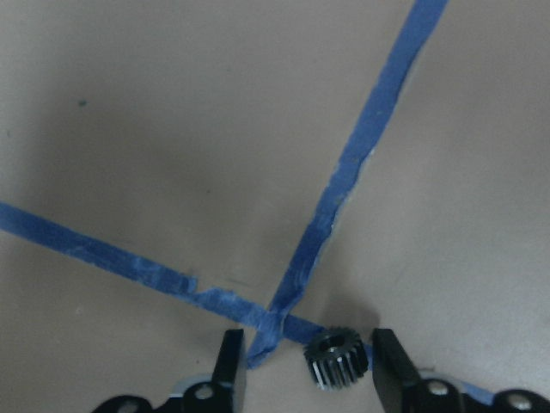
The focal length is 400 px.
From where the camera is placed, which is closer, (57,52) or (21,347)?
(57,52)

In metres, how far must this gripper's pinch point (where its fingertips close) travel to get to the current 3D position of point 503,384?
0.08

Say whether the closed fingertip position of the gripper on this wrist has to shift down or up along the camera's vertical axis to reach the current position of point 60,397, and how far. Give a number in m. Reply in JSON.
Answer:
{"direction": "down", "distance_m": 0.019}

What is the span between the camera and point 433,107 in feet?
0.45

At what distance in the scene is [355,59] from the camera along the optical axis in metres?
0.13

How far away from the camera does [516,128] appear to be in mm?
140

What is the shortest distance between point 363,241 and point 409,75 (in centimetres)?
6.0

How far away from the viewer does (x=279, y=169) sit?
142mm

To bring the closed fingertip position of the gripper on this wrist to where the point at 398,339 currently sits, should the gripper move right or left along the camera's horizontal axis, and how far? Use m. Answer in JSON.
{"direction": "right", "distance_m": 0.035}

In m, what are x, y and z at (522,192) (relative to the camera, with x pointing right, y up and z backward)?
(0.089, 0.006, -0.145)

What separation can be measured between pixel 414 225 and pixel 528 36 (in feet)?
0.24

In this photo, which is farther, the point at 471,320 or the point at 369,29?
the point at 471,320

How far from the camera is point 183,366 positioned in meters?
0.16

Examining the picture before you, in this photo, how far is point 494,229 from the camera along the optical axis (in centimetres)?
14.8

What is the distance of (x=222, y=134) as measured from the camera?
0.14m

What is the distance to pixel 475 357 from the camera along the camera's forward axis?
0.16 metres

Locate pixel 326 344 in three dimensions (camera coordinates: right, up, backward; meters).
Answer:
(0.019, -0.051, -0.150)

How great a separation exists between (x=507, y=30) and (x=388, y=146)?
0.177ft

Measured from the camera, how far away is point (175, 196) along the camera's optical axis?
14.3 centimetres

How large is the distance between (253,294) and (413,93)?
3.65 inches

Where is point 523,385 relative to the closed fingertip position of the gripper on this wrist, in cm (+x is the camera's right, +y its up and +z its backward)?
(8.9, -1.6, -0.2)

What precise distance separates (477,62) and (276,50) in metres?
0.07

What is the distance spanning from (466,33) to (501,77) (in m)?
0.02

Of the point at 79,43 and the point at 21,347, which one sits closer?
the point at 79,43

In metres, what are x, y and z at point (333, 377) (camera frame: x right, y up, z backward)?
(0.020, -0.061, -0.144)
